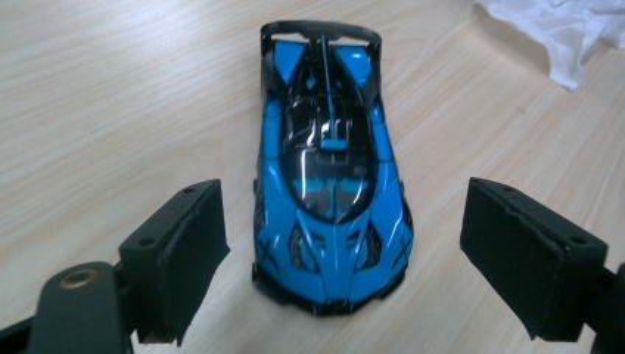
Prompt: Assess: is the car narrow enough for a finger spread of 3.3 centimeters? Write 1 for yes and 0 for no.
Response: 0

Prompt: Does the car need to move down or up in the image so that it reaches the white textured paper wipe?
Response: up

Prompt: which direction in depth does the white textured paper wipe travel to get to the car: farther from the camera or closer to it?
Response: closer

Prompt: The car stays put; if you carried the white textured paper wipe there, would you move it right or left across the image?
Response: left

